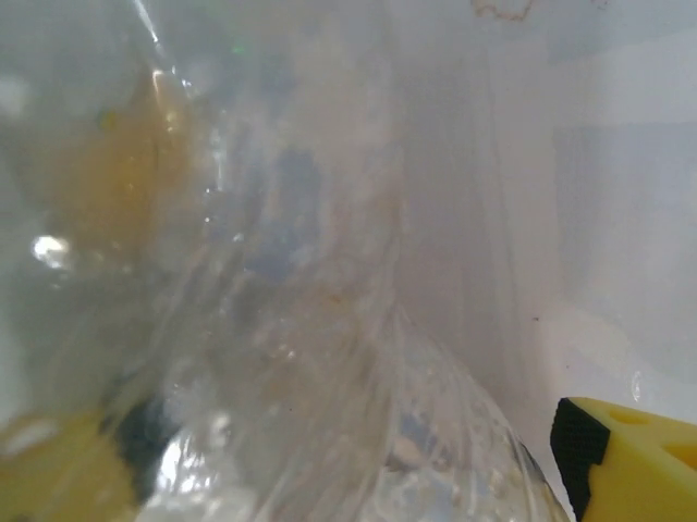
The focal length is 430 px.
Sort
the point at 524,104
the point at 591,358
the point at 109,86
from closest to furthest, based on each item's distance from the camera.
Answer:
the point at 109,86, the point at 524,104, the point at 591,358

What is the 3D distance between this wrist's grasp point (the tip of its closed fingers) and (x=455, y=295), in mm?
38

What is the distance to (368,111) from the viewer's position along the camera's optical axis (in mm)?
89

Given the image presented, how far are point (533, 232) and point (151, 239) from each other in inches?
3.48

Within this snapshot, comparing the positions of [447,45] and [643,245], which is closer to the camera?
[447,45]

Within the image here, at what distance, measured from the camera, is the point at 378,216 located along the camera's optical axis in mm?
96

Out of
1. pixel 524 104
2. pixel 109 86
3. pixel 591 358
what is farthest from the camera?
pixel 591 358

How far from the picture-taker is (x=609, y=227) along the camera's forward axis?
0.371 feet

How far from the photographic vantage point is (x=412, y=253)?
99 mm

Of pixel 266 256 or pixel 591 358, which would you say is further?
pixel 591 358

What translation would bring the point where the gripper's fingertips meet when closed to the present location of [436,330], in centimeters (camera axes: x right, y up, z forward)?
(2.0, 1.7, 1.3)

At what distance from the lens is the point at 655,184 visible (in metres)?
0.11

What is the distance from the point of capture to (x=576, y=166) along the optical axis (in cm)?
10.6

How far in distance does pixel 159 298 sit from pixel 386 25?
0.07 meters

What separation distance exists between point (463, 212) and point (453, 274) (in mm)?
15

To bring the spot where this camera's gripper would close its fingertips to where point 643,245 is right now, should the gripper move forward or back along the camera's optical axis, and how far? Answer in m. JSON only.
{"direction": "forward", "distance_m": 0.024}

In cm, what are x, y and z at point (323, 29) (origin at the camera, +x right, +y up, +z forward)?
(-0.5, 4.4, 8.1)

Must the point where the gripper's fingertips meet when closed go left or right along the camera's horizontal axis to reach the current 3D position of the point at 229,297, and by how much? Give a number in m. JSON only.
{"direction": "left", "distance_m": 0.026}

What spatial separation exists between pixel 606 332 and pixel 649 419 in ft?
0.16

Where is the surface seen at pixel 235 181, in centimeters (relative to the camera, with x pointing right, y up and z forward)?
(-2.2, 1.6, 8.5)

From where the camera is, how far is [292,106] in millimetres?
86

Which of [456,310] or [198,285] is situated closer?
[198,285]

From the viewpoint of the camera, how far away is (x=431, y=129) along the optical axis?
0.311ft

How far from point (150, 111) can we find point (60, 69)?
0.01 metres

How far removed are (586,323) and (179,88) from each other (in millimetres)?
117

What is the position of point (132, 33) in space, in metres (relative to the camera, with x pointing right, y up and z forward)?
(-0.039, 0.041, 0.076)

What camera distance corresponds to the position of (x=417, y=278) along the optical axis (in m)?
0.10
